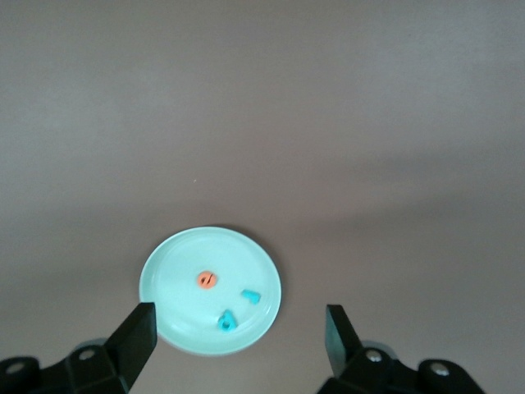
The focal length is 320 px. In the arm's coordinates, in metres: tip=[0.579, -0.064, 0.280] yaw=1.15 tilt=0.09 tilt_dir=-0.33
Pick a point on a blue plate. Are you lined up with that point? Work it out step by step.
Blue plate: at (212, 283)
Where the gripper would land: (252, 200)
Error right in the picture ~ -0.062 m
Error up in the picture ~ -0.122 m
Picture right, in the arm's axes = (cos(yaw), sin(yaw)) = (cos(1.15), sin(1.15)) = (0.408, 0.913)
Picture up, in the arm's axes = (-sin(yaw), cos(yaw)) = (-0.913, 0.408)
Move = error right * picture right + error up * picture up = -0.062 * (0.408, 0.913) + (-0.122) * (-0.913, 0.408) = (0.086, -0.106) m
Target = tip + move = (0.579, -0.064) + (0.086, -0.106) = (0.665, -0.170) m
Length of the move = sqrt(0.086**2 + (-0.106)**2) = 0.136 m
Lined up (within 0.02 m)? 0.136 >= 0.02, so no
